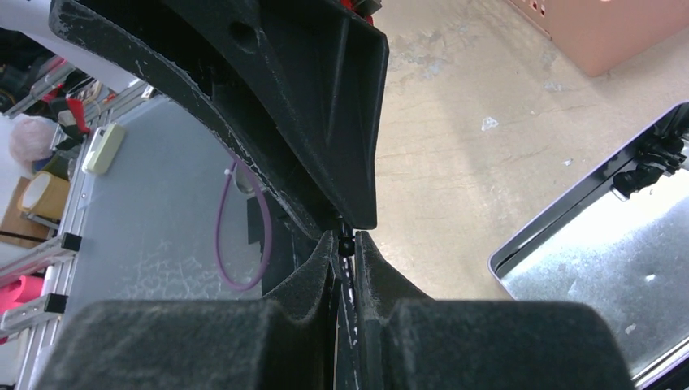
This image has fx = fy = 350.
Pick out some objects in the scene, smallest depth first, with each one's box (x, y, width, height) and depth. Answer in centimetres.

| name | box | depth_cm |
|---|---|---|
| black rubber part | [50, 0, 338, 239] | 12.0 |
| silver metal tray | [489, 105, 200, 283] | 26.7 |
| pink plastic object | [507, 0, 182, 76] | 29.3 |
| pink plastic object | [0, 275, 44, 38] | 63.2 |
| white power strip | [82, 123, 44, 52] | 67.9 |

